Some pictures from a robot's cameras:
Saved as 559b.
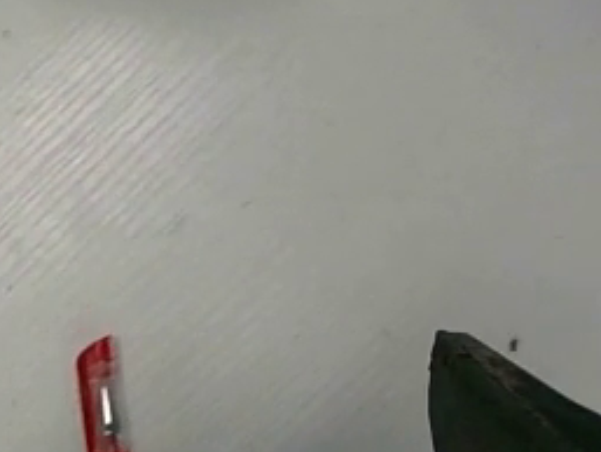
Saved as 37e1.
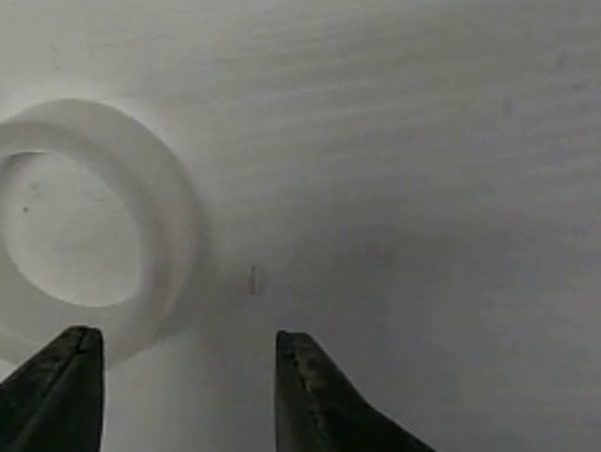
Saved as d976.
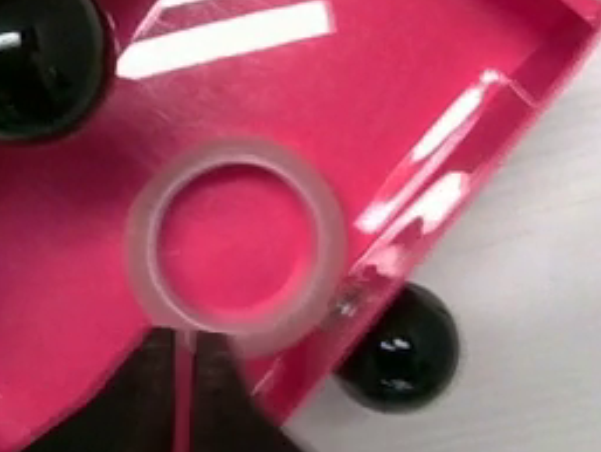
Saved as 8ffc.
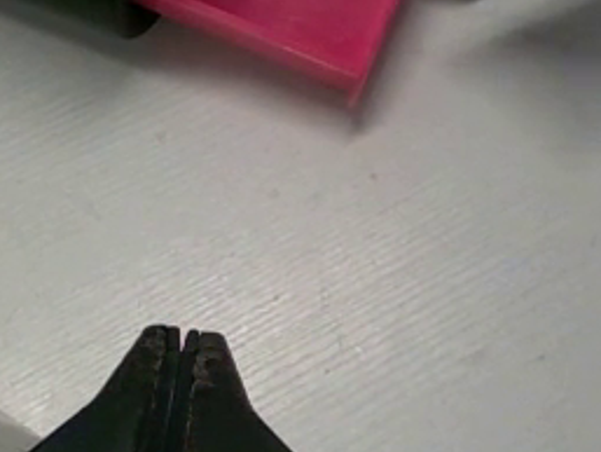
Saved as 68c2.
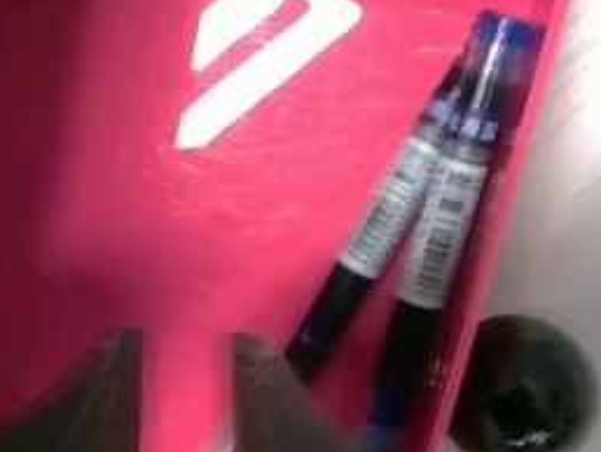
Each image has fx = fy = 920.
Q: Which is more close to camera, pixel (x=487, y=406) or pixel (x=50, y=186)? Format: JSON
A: {"value": "pixel (x=487, y=406)"}
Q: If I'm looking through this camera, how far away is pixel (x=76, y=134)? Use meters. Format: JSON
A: {"value_m": 0.207}
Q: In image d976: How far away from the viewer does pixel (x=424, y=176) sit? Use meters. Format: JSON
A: {"value_m": 0.221}
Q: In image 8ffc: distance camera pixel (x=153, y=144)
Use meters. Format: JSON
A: {"value_m": 0.383}
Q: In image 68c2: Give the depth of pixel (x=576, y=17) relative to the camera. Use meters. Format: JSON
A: {"value_m": 0.194}
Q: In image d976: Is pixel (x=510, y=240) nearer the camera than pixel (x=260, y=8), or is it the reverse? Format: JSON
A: {"value": "pixel (x=260, y=8)"}
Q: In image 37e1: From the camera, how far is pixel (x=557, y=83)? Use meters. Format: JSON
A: {"value_m": 0.163}
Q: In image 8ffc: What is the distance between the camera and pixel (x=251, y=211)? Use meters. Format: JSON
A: {"value_m": 0.374}
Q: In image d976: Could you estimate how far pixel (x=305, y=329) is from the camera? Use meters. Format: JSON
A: {"value_m": 0.212}
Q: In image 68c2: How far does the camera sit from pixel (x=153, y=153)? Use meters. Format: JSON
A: {"value_m": 0.206}
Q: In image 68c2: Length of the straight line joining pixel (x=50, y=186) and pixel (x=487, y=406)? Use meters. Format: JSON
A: {"value_m": 0.108}
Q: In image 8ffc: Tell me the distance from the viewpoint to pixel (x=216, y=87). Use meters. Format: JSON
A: {"value_m": 0.392}
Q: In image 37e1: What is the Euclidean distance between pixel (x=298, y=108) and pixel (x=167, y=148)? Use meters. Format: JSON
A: {"value_m": 0.027}
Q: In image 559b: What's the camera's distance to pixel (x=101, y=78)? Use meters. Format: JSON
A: {"value_m": 0.298}
